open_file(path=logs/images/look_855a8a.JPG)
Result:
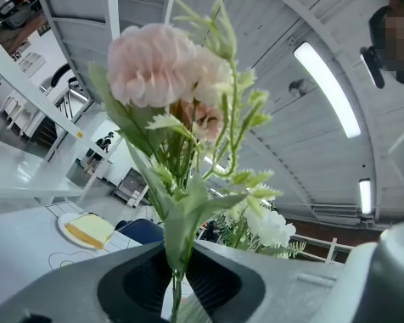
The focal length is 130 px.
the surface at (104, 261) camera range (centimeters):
4.5
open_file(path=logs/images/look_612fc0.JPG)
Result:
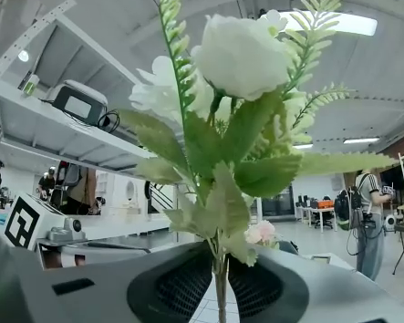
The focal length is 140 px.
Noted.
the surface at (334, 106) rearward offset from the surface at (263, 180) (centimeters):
178.2
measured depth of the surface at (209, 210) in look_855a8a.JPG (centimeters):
7.8
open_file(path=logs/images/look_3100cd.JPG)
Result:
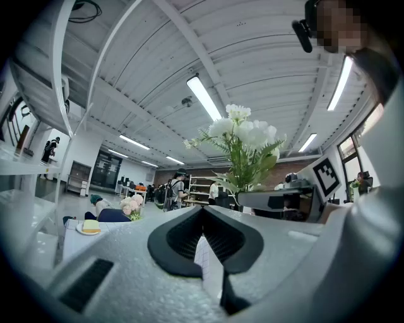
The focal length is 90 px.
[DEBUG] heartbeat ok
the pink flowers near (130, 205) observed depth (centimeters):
35.2
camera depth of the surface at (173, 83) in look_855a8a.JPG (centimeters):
8.1
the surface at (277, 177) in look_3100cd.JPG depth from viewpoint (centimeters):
360.3
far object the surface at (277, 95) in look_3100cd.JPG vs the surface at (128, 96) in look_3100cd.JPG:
surface at (128, 96) in look_3100cd.JPG
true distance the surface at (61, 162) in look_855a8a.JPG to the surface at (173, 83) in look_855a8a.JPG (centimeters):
164.6
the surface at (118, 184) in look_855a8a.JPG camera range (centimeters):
370.9
